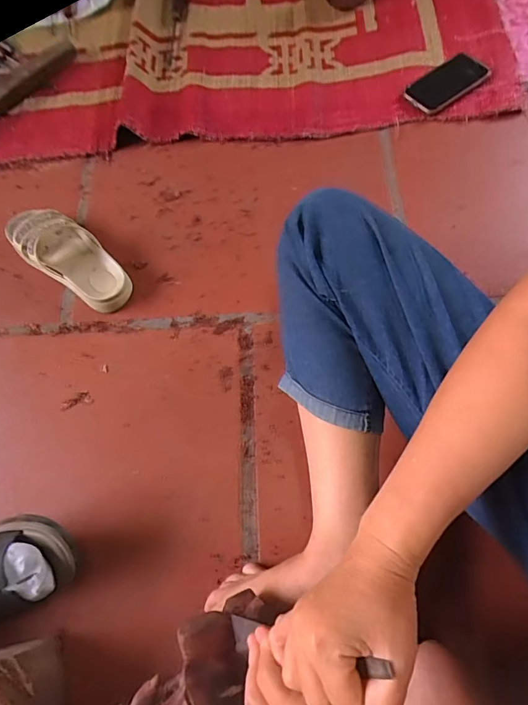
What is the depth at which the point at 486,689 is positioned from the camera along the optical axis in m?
0.465

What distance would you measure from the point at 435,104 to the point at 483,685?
82.3 centimetres

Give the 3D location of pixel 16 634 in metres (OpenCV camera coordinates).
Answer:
(-0.270, 0.308, 0.486)

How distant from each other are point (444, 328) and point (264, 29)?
0.772m

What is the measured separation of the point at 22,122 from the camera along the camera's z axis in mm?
778

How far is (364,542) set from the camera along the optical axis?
0.305m

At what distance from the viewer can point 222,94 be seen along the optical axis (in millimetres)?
783

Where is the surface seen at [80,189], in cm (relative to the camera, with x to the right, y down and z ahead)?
(-29.8, -26.4, 72.0)

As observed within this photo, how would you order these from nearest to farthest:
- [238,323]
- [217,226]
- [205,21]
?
1. [238,323]
2. [217,226]
3. [205,21]

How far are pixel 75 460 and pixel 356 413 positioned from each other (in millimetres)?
359

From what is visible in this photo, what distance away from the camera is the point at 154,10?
2.726ft

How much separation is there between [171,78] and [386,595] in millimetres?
866

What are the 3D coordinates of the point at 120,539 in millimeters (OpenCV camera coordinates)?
(-168, 219, 519)

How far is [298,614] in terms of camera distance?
28.8cm

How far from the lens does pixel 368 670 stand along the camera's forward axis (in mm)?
264

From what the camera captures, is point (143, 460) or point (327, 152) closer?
point (143, 460)

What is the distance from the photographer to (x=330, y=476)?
16.74 inches

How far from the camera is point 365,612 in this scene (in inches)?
10.69

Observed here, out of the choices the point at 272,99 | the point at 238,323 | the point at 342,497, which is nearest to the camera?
the point at 342,497

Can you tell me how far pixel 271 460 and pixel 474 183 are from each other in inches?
21.10

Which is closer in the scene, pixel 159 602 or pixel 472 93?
pixel 159 602

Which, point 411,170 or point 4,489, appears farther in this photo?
point 411,170

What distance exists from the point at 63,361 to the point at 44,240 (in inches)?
7.68
